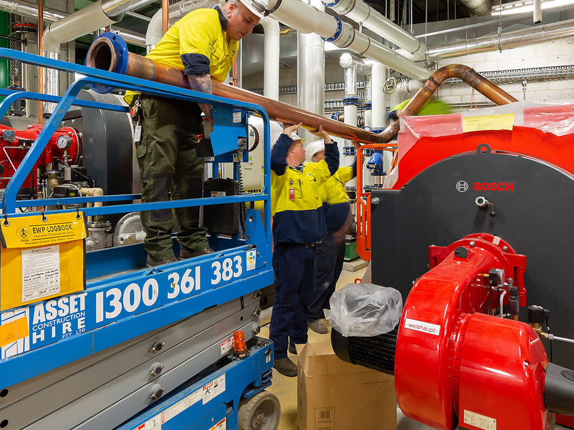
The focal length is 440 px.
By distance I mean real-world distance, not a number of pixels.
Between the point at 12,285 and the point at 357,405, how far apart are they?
5.50 feet

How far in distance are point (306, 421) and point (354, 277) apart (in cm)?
425

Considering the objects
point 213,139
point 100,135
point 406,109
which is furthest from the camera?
point 406,109

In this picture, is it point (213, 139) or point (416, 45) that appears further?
point (416, 45)

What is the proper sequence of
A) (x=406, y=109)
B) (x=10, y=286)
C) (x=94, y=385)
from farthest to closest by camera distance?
1. (x=406, y=109)
2. (x=94, y=385)
3. (x=10, y=286)

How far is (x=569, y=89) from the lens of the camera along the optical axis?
788cm

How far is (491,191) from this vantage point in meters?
2.12

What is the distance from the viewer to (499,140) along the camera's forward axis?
2185mm

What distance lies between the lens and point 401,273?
235cm

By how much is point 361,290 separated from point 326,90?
9065 mm

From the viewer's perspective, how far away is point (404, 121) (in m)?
2.54

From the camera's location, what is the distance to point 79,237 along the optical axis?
1.43 meters

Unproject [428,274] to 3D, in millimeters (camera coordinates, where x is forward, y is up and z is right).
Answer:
(1587, -211, 502)

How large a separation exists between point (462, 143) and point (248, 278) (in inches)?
51.2

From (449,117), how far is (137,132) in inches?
64.5

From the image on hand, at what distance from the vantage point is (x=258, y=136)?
138 inches

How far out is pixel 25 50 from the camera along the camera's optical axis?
20.7 feet

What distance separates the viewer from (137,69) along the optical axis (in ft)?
6.13

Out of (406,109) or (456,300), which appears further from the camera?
(406,109)

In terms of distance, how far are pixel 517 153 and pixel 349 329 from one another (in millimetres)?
1224

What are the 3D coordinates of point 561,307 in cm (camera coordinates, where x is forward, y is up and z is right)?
(200, -41, 122)

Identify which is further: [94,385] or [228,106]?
[228,106]

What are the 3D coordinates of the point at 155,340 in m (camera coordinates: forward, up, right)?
(1.82, -0.52, -0.54)
